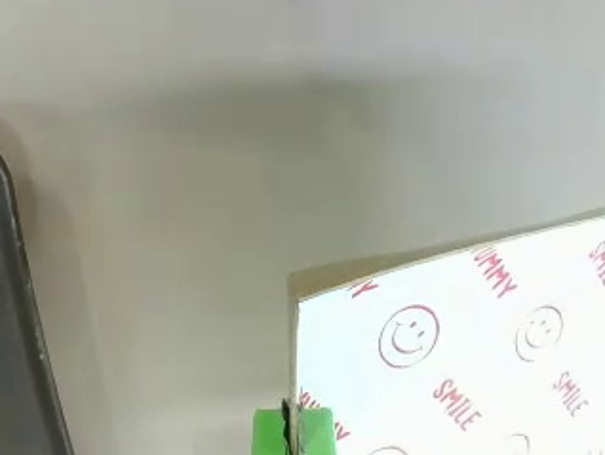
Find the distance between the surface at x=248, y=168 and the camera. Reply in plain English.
32.5 cm from the camera.

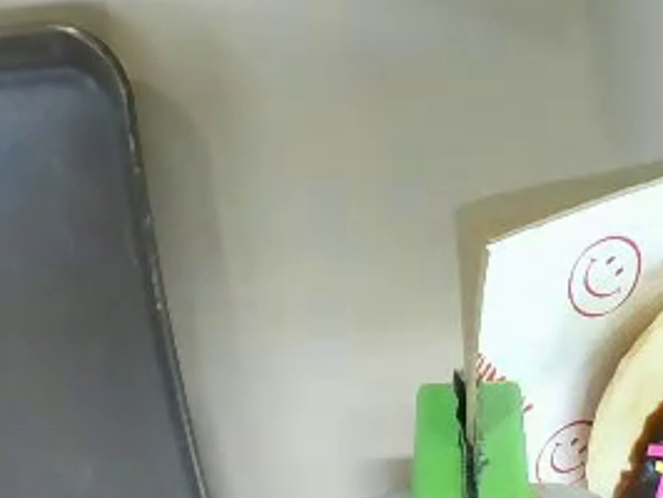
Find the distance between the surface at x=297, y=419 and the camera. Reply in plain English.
39.5 cm from the camera.

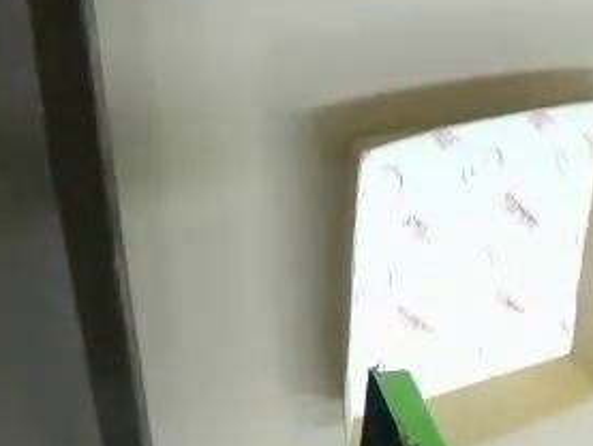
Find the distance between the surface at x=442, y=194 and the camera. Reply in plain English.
28.7 cm from the camera.

